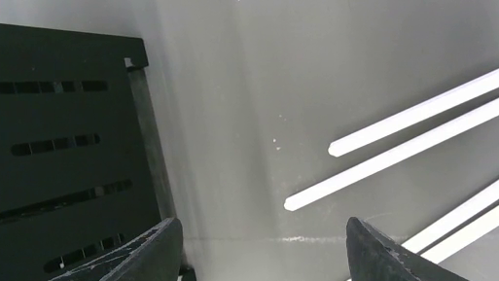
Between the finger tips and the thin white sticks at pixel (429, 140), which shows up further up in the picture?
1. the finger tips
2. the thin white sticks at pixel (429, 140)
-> 2
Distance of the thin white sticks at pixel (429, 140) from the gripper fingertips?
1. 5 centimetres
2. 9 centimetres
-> 2
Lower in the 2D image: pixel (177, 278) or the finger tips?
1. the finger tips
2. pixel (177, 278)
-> 2
